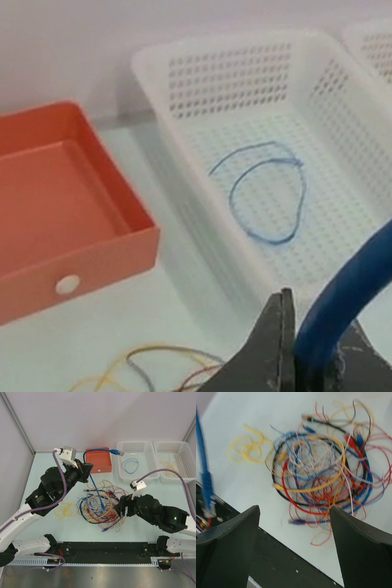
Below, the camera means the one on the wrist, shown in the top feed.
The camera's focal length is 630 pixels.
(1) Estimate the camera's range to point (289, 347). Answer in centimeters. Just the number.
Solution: 10.4
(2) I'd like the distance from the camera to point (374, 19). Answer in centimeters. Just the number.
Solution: 83.6
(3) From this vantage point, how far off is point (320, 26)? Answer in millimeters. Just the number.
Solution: 834
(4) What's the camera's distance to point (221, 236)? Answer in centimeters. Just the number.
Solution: 64.5
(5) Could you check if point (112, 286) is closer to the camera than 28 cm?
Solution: no
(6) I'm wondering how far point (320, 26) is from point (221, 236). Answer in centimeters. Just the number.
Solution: 35.4
